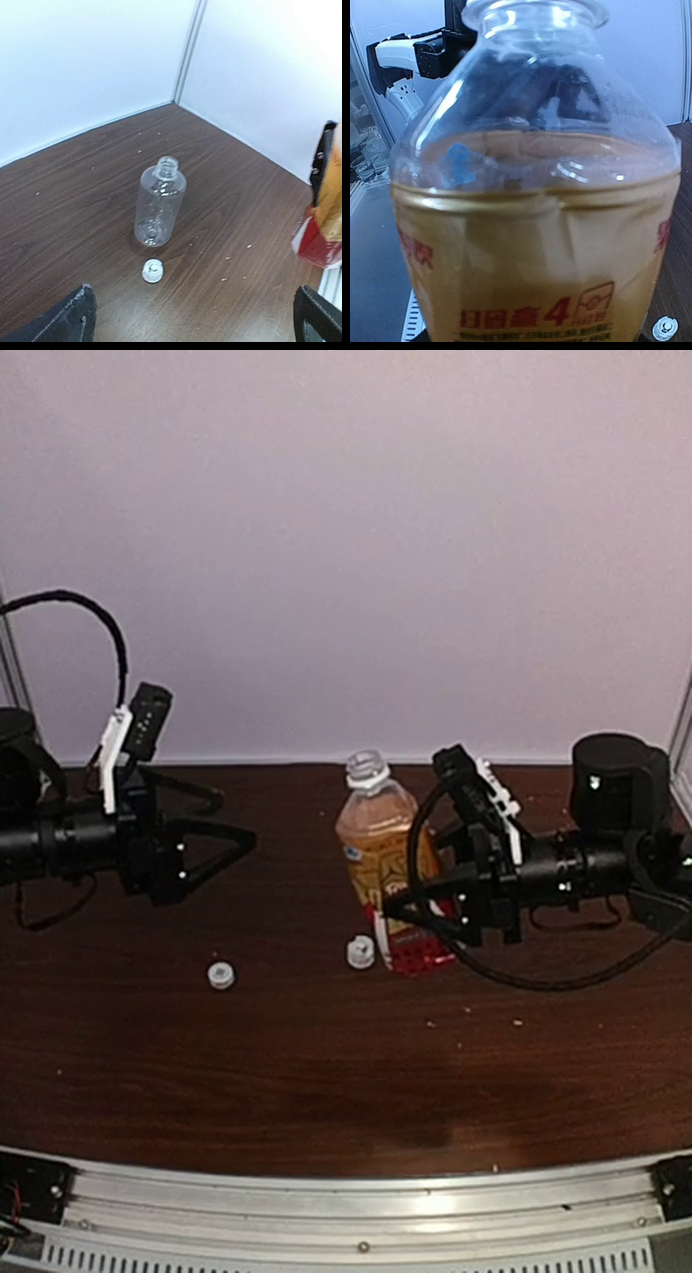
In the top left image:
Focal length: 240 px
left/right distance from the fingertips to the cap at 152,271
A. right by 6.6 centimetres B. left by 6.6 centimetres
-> B.
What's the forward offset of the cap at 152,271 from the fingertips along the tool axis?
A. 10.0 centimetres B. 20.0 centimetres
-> B.
